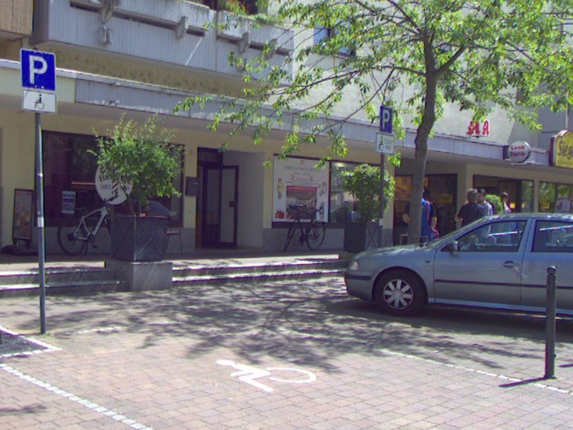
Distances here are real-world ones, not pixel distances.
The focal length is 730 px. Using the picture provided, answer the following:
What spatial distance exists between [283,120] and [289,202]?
384 centimetres

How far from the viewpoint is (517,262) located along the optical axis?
32.0 ft

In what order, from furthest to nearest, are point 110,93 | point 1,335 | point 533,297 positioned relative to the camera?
1. point 110,93
2. point 533,297
3. point 1,335

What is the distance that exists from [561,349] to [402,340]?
163 cm

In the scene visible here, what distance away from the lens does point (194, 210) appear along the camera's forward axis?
20.3 meters

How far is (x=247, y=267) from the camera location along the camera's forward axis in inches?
536

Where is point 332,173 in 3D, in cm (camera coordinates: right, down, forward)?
(124, -113, 2139)

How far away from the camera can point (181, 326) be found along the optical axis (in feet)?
27.4

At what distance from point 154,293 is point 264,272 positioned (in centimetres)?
326

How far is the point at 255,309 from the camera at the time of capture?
9.93m

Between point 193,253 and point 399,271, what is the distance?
21.9 feet

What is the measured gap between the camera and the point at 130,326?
322 inches

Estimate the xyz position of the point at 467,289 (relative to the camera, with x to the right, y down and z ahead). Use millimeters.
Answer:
(2270, 927, 9979)

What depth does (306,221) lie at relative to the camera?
1964 centimetres

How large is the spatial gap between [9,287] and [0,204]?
397cm

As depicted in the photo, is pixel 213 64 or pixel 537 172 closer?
pixel 213 64

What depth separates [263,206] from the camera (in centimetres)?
1851

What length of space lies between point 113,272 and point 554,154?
1857 centimetres

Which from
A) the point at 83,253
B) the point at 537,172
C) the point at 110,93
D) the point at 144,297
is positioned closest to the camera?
the point at 144,297

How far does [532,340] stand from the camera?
350 inches

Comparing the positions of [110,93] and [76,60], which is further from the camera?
[76,60]

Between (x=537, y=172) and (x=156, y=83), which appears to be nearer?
(x=156, y=83)

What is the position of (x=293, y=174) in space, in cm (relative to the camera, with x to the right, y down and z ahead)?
(14, -100, 1932)
